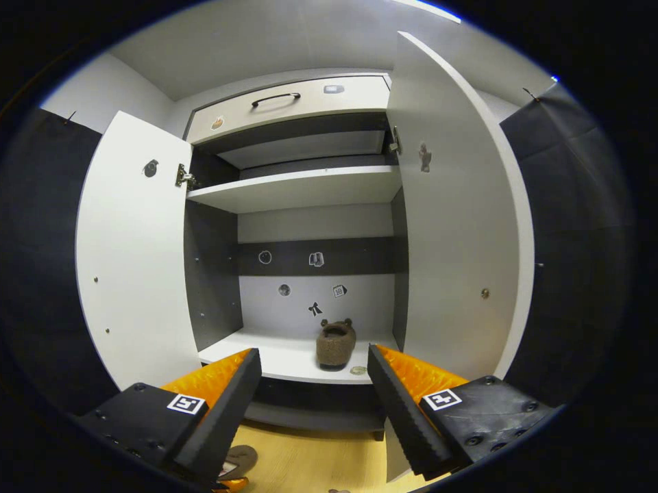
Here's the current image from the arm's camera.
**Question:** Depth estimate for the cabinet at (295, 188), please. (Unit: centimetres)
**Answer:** 47.5 cm

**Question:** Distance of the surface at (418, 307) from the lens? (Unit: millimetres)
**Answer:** 297 mm

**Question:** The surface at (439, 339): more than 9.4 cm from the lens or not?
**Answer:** Yep

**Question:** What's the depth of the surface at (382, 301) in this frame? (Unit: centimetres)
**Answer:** 62.9 cm

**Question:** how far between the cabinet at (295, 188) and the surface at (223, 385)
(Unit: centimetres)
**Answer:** 45.6 cm

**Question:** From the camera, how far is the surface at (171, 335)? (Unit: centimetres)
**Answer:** 33.0 cm

